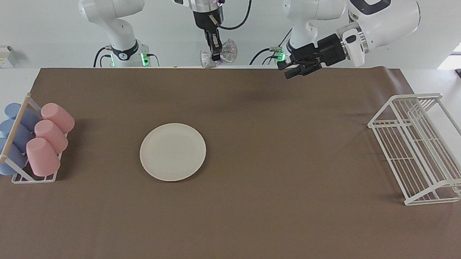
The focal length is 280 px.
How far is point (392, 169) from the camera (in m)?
0.96
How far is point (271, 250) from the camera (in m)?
0.82
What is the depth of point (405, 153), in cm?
100.0
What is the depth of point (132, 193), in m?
0.91
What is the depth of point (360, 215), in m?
0.88
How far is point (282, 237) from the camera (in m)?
0.84
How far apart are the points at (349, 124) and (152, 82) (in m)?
0.80
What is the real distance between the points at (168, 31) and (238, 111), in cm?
98.5
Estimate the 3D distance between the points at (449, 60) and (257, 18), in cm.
152.2
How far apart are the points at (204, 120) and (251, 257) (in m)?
0.50
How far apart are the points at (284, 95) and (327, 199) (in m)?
0.45
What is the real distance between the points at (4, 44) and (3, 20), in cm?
19.2
